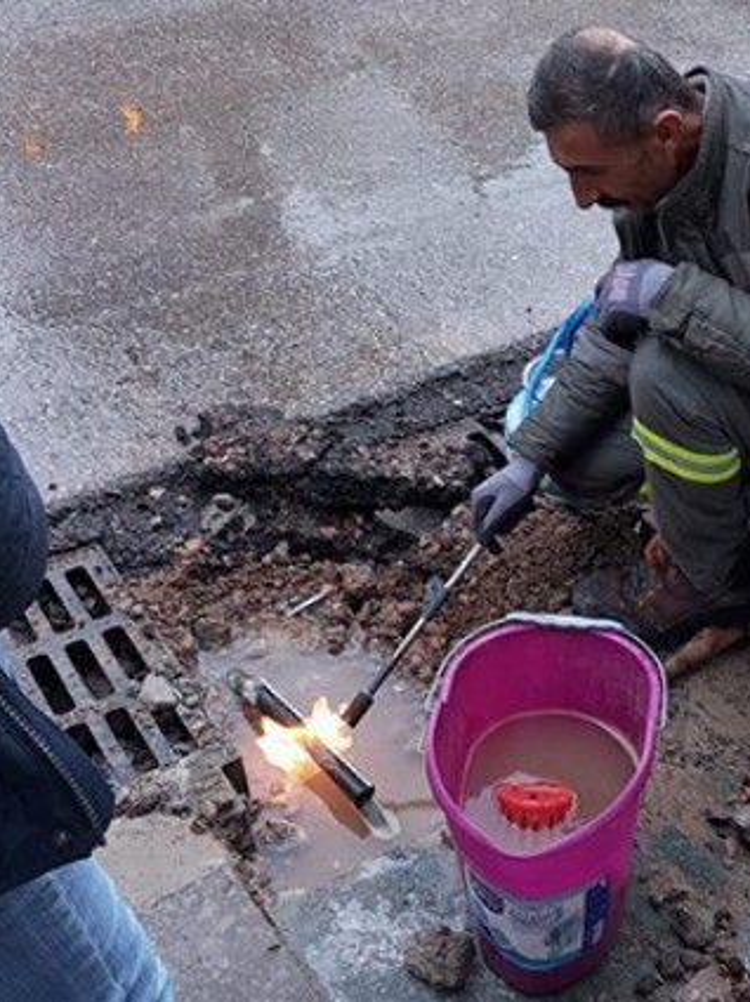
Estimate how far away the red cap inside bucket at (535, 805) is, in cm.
305.1
